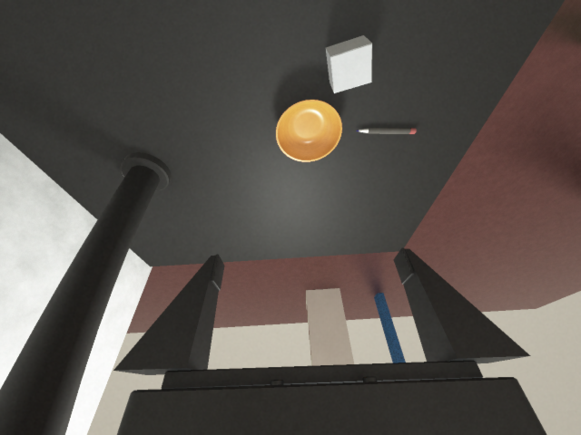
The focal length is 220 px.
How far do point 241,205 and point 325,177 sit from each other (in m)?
0.22

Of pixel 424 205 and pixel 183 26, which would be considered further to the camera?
pixel 424 205

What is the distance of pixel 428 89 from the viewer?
378 mm

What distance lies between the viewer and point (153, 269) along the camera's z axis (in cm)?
242.8

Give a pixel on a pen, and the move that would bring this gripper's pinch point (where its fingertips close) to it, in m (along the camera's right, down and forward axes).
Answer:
[388, 130], offset (0.176, -0.187, 0.298)

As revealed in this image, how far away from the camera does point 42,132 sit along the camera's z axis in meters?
0.41

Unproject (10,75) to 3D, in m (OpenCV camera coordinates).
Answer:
(-0.423, -0.215, 0.336)

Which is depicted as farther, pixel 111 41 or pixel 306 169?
pixel 306 169

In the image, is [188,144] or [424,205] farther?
[424,205]

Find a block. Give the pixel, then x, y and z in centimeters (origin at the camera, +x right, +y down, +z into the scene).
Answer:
(349,63), at (8.2, -21.1, 30.5)

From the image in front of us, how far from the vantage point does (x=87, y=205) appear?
0.55 metres

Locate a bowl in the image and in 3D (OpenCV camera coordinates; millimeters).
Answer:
(309, 130), at (35, -164, 421)

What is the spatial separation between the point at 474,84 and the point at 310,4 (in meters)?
0.30

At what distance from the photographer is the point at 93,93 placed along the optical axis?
360 mm

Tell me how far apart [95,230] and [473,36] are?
24.66 inches

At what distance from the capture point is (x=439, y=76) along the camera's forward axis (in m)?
0.36

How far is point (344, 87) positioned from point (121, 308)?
807 millimetres

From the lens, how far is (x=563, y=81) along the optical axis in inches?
44.38

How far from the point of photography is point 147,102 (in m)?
0.37

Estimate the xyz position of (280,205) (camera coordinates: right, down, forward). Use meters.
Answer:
(-0.025, -0.032, 0.581)
